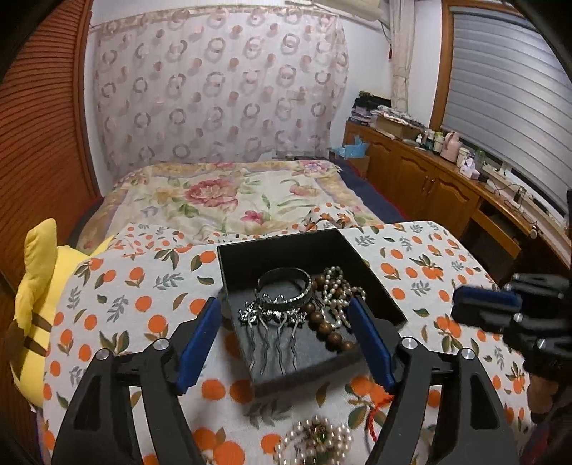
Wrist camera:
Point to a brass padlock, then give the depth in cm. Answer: I can't spot any brass padlock.
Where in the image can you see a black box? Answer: (372, 283)
